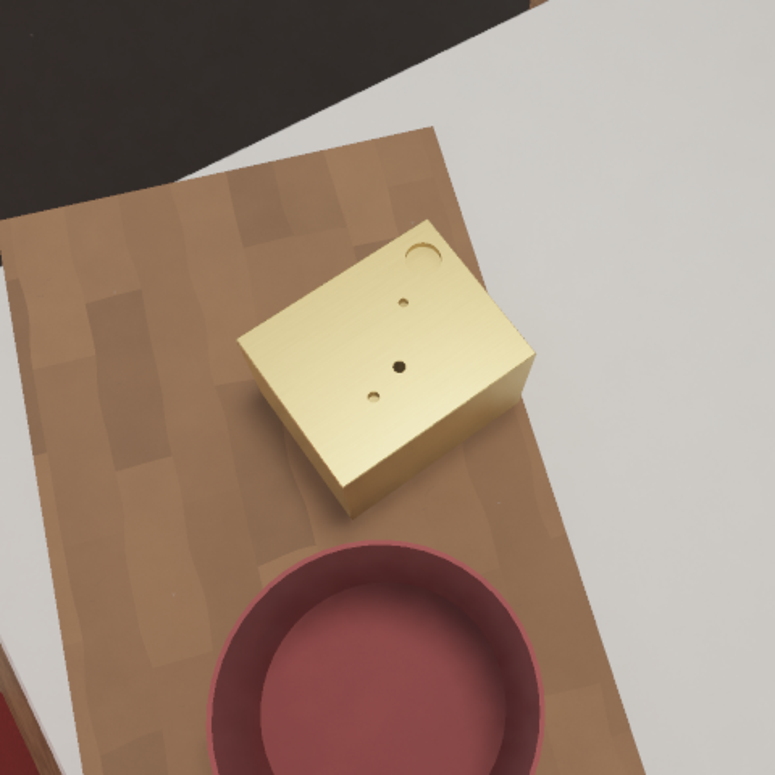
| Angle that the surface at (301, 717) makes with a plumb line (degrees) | 90 degrees |
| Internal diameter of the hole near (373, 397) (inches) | 0.2 in |
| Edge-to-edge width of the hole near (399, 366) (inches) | 0.2 in |
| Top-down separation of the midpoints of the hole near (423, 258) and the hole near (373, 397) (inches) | 2.6 in |
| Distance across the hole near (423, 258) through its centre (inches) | 0.6 in |
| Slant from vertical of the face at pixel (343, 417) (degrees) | 90 degrees |
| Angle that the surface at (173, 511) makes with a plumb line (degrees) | 90 degrees |
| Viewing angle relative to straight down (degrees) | 19 degrees |
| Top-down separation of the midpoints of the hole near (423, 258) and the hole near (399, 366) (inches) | 2.0 in |
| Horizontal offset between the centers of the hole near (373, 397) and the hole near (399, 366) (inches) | 0.7 in |
